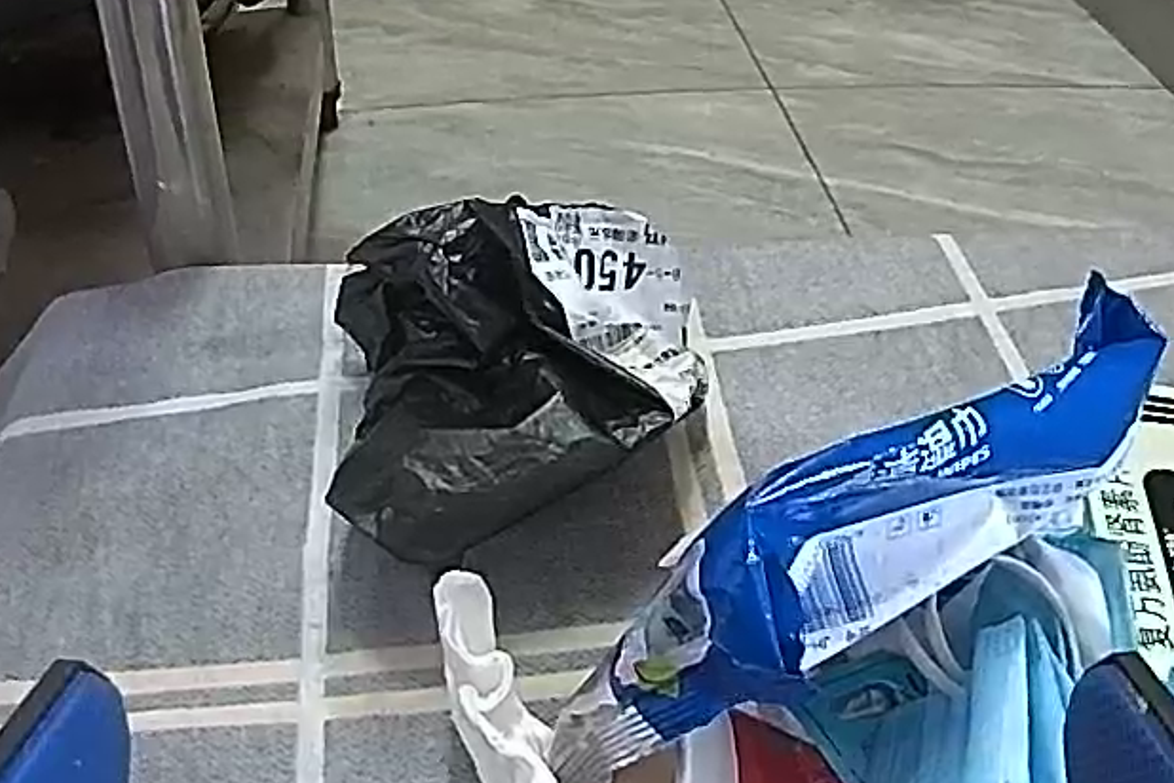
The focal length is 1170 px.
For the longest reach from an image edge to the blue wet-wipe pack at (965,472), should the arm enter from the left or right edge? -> left
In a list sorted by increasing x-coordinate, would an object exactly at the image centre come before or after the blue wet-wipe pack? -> before
